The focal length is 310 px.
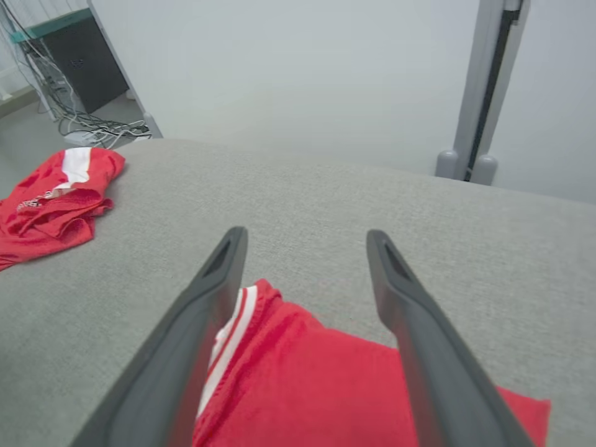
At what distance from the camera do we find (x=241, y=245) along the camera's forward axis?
99mm

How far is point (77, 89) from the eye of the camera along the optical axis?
69.31 inches

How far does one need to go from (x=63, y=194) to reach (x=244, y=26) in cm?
50.2

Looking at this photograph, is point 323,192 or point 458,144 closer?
point 323,192

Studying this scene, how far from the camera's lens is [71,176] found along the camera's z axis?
0.45 metres

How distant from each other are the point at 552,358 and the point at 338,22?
0.59 metres

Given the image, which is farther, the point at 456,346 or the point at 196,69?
the point at 196,69

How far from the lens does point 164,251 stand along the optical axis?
33.2 cm

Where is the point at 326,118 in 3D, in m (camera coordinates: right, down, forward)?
(0.067, -0.244, 0.698)

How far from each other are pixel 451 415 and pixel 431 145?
64.0cm

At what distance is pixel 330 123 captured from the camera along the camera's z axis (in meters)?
0.70

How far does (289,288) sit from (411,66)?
48.0 centimetres

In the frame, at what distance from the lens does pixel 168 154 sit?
533 mm

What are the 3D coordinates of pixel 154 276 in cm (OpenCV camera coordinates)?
(-14.3, 5.3, 30.7)

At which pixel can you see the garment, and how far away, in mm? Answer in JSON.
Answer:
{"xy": [311, 385], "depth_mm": 182}

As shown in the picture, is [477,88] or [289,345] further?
[477,88]

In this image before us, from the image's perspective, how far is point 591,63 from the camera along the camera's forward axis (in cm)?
39.7

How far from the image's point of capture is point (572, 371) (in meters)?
0.18
